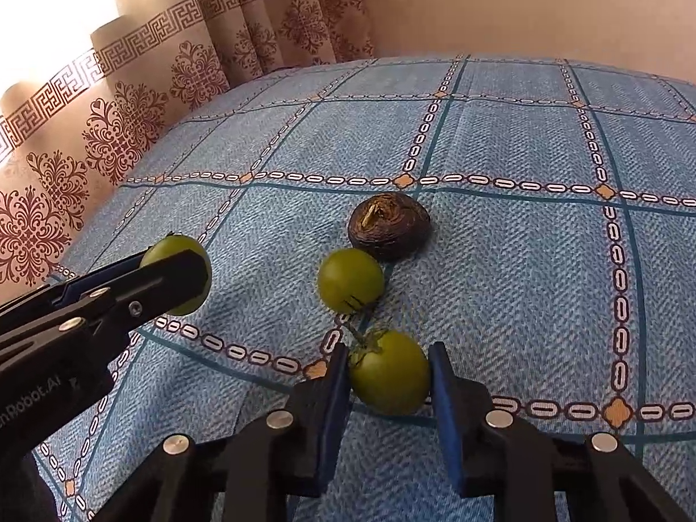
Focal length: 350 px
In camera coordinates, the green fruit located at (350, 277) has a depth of 14.5 centimetres.
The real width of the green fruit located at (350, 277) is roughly 2.9 centimetres.
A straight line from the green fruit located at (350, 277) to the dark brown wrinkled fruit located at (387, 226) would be 3.5 centimetres long.
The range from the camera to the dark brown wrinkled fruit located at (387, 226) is 16.6 centimetres.
